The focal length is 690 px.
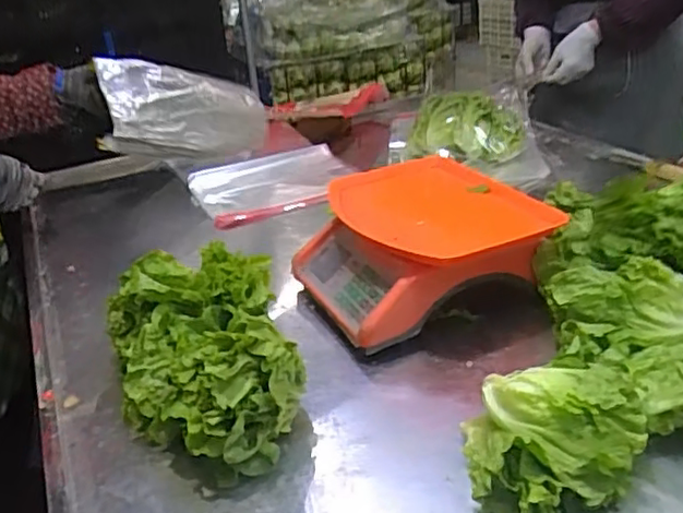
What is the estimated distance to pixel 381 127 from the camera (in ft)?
5.574

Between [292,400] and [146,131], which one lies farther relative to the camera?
[146,131]

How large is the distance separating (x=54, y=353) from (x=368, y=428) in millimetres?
438

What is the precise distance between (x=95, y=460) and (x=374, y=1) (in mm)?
2079

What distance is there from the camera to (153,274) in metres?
0.840

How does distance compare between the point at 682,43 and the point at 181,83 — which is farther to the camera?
the point at 682,43

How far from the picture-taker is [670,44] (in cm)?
153.6

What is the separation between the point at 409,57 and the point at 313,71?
0.389m

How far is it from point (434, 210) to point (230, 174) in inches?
24.13

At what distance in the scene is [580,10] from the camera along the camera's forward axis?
5.565 ft

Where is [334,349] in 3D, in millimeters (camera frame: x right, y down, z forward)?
(-9, 115, 848)

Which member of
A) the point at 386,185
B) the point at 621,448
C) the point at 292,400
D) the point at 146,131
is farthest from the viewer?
the point at 146,131

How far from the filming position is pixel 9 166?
111.3 cm

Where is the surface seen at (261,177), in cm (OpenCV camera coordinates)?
(-16.6, -16.4, 141.8)

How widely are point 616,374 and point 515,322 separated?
22.7 cm

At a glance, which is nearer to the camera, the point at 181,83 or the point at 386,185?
the point at 386,185

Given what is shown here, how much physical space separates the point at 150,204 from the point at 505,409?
97.6 cm

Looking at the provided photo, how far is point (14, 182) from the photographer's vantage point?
113.6 centimetres

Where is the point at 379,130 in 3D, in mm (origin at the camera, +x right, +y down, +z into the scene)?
(93, -310, 1685)

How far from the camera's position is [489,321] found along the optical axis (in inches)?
34.06

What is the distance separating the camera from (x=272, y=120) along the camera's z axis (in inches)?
62.19

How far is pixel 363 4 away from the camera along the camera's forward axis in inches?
93.51

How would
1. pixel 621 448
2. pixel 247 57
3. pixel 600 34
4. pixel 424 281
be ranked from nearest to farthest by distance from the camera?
pixel 621 448
pixel 424 281
pixel 600 34
pixel 247 57
